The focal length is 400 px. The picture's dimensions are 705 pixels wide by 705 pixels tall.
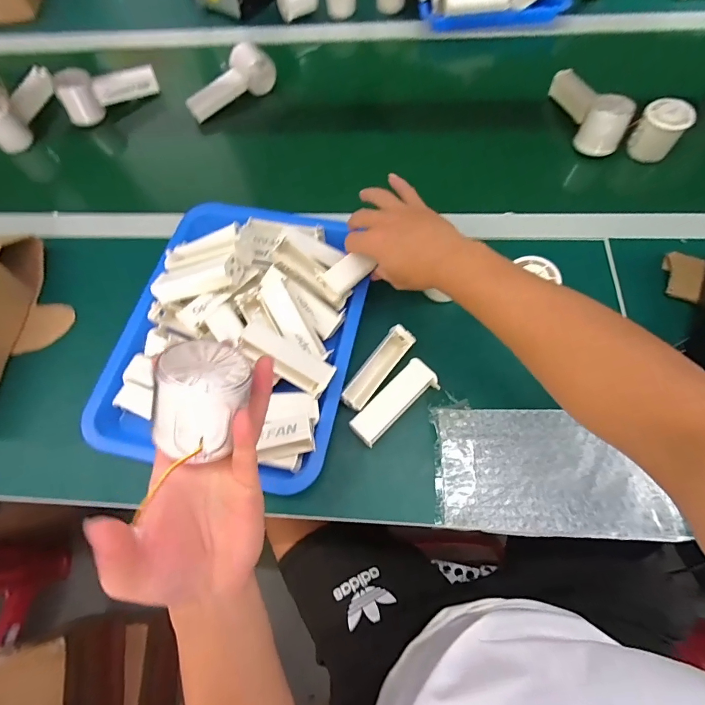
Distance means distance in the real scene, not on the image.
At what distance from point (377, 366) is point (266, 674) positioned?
11.13 inches

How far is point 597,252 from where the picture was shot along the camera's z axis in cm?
52.2

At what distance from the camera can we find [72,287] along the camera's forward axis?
1.757 ft

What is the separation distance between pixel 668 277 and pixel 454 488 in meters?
0.369

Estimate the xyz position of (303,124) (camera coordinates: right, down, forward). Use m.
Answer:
(-0.111, -0.515, 0.913)

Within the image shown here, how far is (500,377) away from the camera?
0.470m

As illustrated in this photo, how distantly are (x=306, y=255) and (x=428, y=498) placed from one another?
299 millimetres

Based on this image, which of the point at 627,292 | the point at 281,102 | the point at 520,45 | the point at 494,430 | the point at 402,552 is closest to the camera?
the point at 494,430

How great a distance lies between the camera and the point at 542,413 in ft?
1.411

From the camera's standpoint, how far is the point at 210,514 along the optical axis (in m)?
0.273

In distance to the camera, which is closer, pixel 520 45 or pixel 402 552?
pixel 402 552

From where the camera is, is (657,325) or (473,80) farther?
(473,80)

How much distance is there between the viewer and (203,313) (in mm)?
442

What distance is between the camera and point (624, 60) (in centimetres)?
88.3

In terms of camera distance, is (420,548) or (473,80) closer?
(420,548)

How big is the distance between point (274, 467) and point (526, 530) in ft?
0.826

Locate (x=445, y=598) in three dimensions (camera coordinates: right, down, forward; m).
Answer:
(0.142, 0.374, 0.614)

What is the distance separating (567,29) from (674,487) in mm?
832

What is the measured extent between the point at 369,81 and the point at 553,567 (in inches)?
38.45

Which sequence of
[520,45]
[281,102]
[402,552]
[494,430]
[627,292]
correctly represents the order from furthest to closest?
1. [281,102]
2. [520,45]
3. [402,552]
4. [627,292]
5. [494,430]

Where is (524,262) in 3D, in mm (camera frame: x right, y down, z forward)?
(193, -101, 452)

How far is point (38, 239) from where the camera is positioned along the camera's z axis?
541 millimetres

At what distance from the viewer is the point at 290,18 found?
0.744 m
